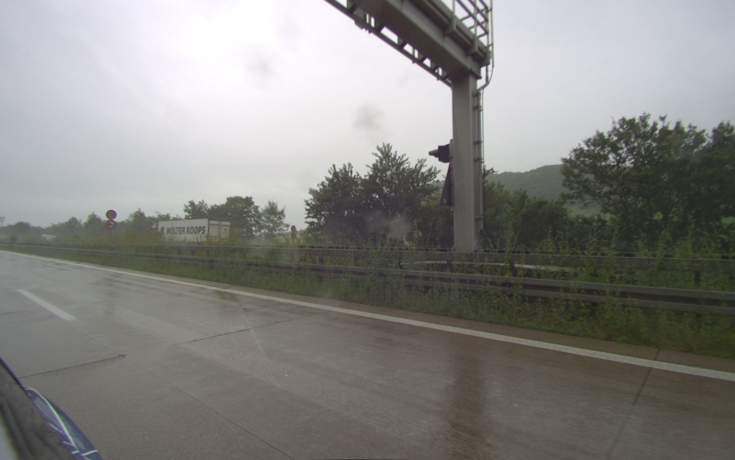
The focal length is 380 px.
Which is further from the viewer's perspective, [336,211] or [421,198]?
[336,211]

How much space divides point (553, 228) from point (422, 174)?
3338 centimetres

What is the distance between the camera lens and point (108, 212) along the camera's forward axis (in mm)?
30183

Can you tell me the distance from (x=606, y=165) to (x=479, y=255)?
21.9 metres

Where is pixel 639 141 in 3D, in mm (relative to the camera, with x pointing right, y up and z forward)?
(18313, 5583, 25229)

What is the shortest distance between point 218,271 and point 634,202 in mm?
28087

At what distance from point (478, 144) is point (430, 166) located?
3082 cm

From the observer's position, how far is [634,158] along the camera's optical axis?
24905 mm

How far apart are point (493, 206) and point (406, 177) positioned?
8572mm

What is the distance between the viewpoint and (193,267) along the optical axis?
14.4 m

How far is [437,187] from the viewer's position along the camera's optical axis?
4043cm

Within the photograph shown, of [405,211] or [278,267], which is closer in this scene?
[278,267]

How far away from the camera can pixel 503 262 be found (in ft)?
23.8

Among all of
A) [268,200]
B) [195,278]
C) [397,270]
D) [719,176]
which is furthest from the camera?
[268,200]

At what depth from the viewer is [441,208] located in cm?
3388

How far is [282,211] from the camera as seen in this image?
60.9 m

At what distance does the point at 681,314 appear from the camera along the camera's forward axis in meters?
5.37

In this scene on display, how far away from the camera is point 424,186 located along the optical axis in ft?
129

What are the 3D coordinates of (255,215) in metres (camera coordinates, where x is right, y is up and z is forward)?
(-19.24, 2.38, 69.05)

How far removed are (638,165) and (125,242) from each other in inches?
1198

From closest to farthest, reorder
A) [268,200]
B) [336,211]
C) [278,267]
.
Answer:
1. [278,267]
2. [336,211]
3. [268,200]

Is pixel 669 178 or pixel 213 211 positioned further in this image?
pixel 213 211

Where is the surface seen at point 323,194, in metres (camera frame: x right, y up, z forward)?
(-4.33, 3.71, 43.38)
